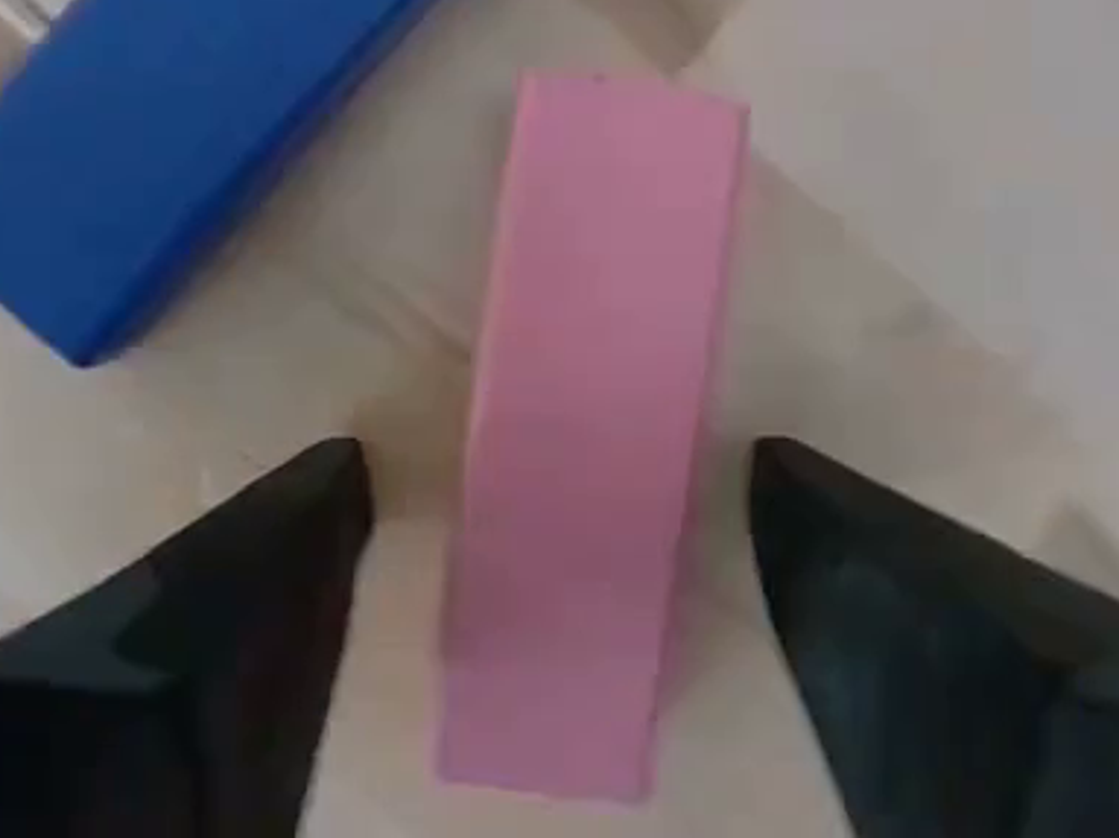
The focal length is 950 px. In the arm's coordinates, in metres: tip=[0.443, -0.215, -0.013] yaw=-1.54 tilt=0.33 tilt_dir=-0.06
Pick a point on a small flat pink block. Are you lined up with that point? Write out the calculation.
Small flat pink block: at (591, 419)
Going straight down, the gripper lands at: (563, 485)
Error right in the image ≈ 0.000 m
Error up in the image ≈ 0.010 m
Image right, in the arm's axes = (cos(yaw), sin(yaw)) = (cos(-1.54), sin(-1.54)) = (0.031, -1.000)
Image up, in the arm's axes = (-sin(yaw), cos(yaw)) = (1.000, 0.031)
Move = error right * image right + error up * image up = 0.000 * (0.031, -1.000) + 0.010 * (1.000, 0.031) = (0.010, 0.000) m
Target = tip + move = (0.443, -0.215) + (0.010, 0.000) = (0.453, -0.215) m
Length of the move = sqrt(0.010^2 + 0.000^2) = 0.010 m
Lined up (within 0.02 m)? 0.010 < 0.02, so yes
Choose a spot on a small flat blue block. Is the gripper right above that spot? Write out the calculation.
Small flat blue block: at (238, 51)
Going straight down, the gripper lands at: (563, 485)
Error right in the image ≈ -0.033 m
Error up in the image ≈ 0.044 m
Image right, in the arm's axes = (cos(yaw), sin(yaw)) = (cos(-1.54), sin(-1.54)) = (0.031, -1.000)
Image up, in the arm's axes = (-sin(yaw), cos(yaw)) = (1.000, 0.031)
Move = error right * image right + error up * image up = -0.033 * (0.031, -1.000) + 0.044 * (1.000, 0.031) = (0.043, 0.034) m
Target = tip + move = (0.443, -0.215) + (0.043, 0.034) = (0.486, -0.181) m
Length of the move = sqrt(0.043^2 + 0.034^2) = 0.055 m
Lined up (within 0.02 m)? 0.055 >= 0.02, so no
